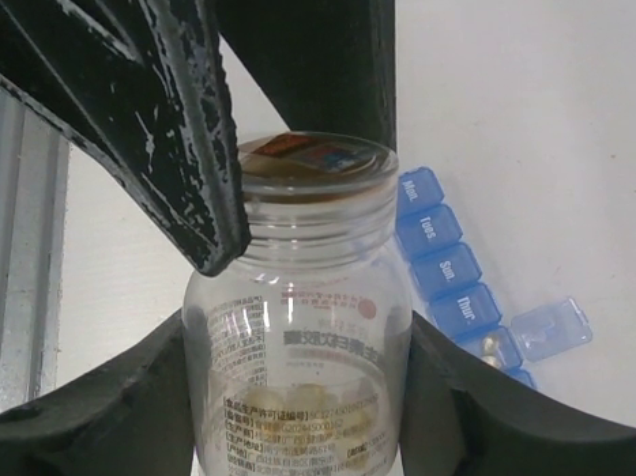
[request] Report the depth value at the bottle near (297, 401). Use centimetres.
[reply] 10.2 cm
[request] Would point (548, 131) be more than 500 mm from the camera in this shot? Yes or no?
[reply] no
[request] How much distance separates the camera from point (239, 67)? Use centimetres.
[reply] 41.9 cm
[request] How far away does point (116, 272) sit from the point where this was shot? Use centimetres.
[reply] 36.1 cm
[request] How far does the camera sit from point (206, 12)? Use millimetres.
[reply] 73 mm
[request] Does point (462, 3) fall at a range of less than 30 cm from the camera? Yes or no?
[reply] no
